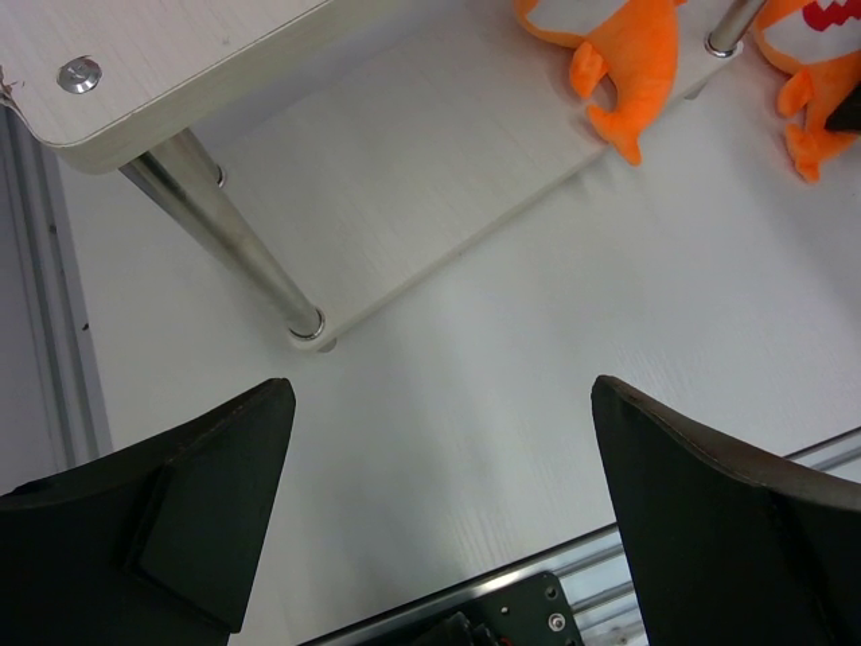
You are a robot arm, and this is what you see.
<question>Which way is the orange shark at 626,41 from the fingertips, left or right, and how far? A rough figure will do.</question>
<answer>That's 15 cm to the right.</answer>
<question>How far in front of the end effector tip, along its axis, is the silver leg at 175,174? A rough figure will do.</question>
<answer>Close to 8 cm.</answer>
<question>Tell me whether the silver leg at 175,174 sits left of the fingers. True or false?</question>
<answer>True</answer>
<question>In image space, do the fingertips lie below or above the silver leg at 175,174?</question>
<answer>The fingertips appear below the silver leg at 175,174 in the image.</answer>
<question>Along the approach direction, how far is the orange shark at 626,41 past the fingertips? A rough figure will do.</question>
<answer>About 37 cm along the axis.</answer>
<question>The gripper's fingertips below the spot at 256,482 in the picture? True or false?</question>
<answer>False.</answer>
